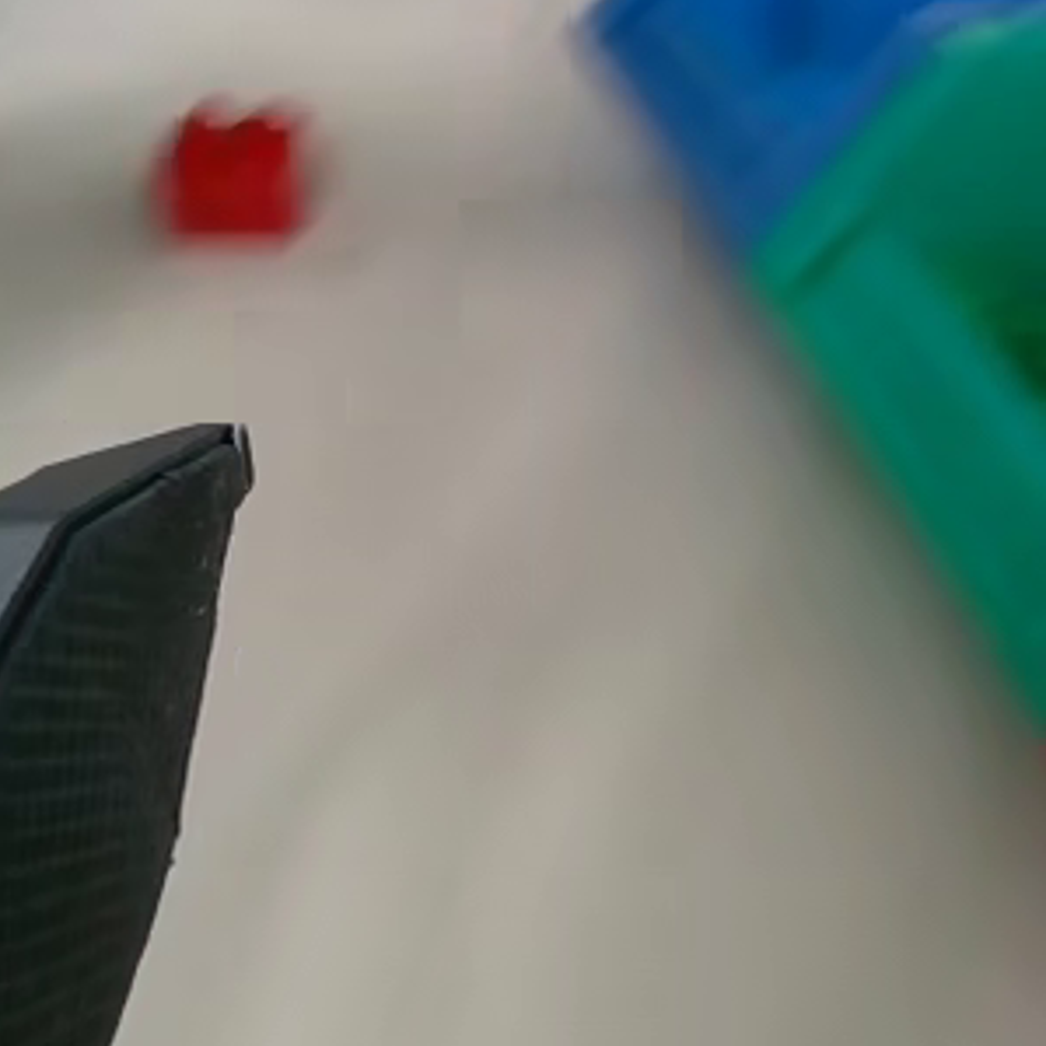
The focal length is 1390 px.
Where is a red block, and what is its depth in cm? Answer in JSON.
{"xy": [232, 173], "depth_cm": 31.7}
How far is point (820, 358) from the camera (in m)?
0.256
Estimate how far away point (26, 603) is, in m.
0.068
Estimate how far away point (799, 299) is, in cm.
26.5
